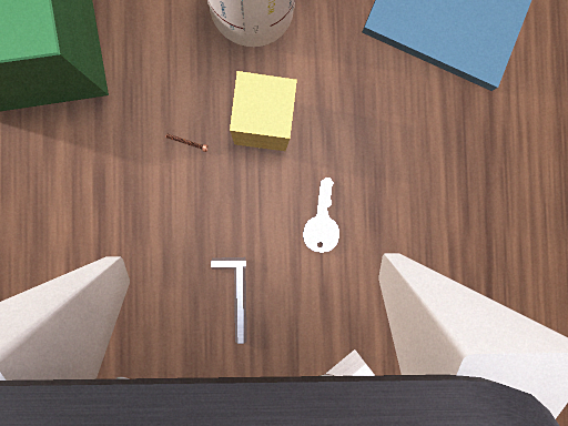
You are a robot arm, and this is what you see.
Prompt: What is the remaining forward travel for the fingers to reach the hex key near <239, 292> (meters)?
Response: 0.068 m

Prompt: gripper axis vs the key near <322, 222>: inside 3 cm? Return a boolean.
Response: false

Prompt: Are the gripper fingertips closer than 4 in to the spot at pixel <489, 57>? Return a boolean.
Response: false

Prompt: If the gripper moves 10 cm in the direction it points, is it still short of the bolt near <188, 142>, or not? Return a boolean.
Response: true

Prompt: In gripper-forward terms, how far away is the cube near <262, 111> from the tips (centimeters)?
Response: 10.3 cm

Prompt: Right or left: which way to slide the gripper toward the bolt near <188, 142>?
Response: left

